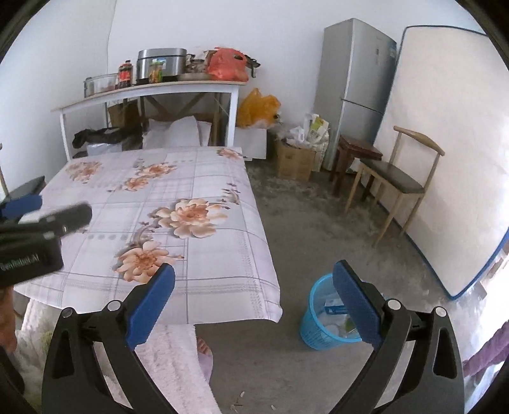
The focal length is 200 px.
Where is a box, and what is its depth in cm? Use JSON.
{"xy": [294, 161], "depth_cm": 152.3}
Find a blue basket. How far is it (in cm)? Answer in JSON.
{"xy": [315, 335], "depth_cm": 48.8}
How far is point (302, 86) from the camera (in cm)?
183.0
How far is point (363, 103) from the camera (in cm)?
139.8
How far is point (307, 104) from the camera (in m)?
1.956
